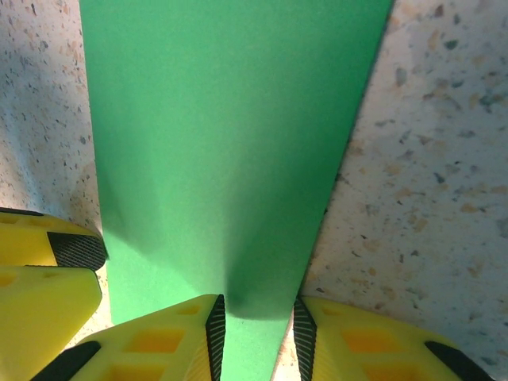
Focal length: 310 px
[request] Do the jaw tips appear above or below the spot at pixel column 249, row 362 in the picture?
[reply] In the picture, the jaw tips are above the spot at pixel column 249, row 362.
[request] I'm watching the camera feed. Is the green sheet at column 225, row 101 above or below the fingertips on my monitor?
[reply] In the picture, the green sheet at column 225, row 101 is above the fingertips.
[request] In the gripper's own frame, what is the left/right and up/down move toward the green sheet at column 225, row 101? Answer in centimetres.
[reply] The sideways and vertical offset from the gripper's axis to the green sheet at column 225, row 101 is 0.9 centimeters to the left and 5.8 centimeters up.
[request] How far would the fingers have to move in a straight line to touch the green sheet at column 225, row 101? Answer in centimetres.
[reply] The distance from the fingertips to the green sheet at column 225, row 101 is 6.1 centimeters.
